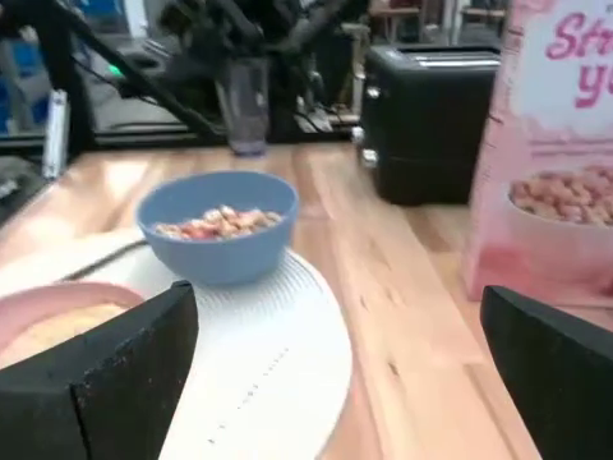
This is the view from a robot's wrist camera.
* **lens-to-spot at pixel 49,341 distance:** 0.30 m
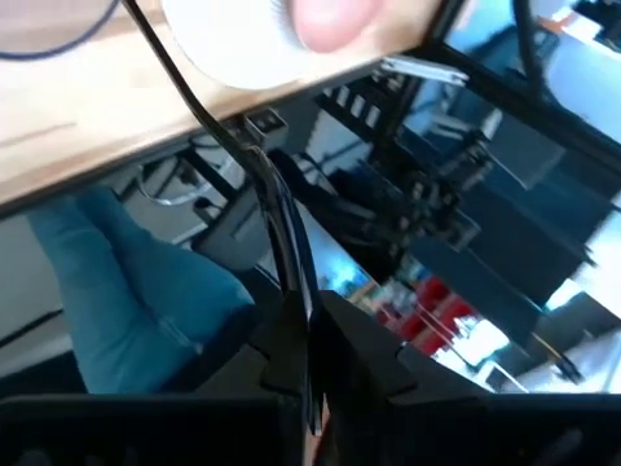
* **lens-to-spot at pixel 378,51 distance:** 0.74 m
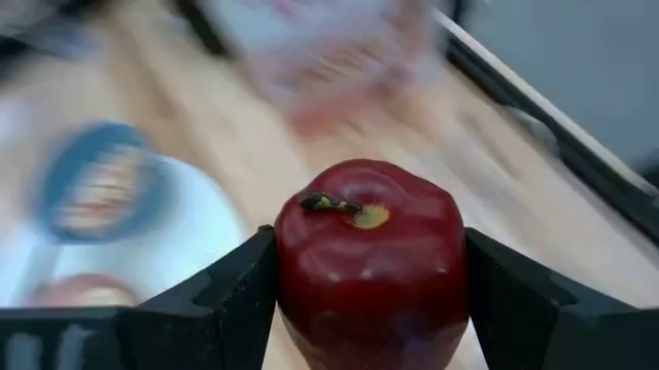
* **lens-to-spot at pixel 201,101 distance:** 0.48 m
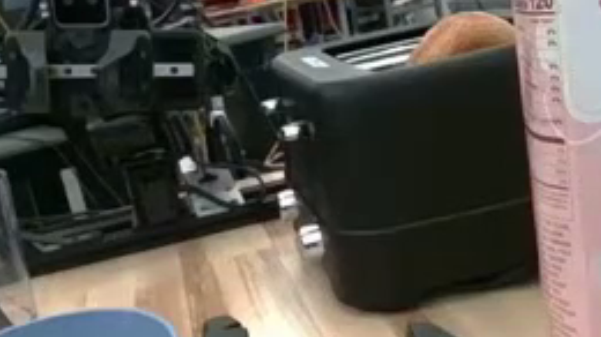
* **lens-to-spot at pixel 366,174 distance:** 0.48 m
